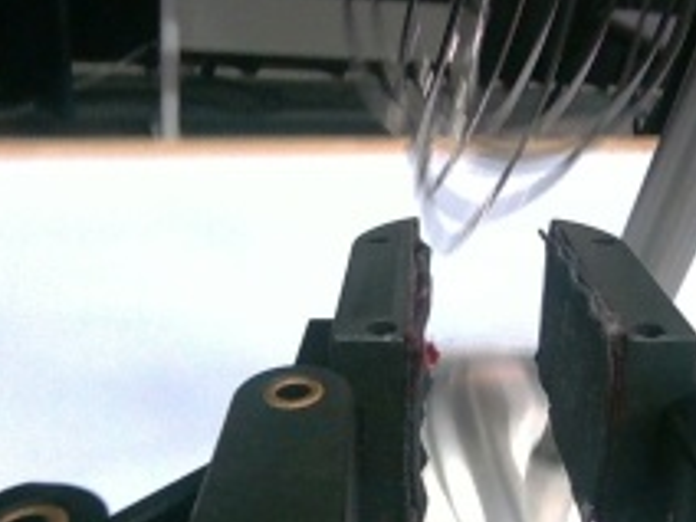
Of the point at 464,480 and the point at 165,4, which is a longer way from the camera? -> the point at 165,4
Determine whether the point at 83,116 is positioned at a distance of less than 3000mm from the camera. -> yes
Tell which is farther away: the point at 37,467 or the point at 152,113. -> the point at 152,113
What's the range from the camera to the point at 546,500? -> around 225mm
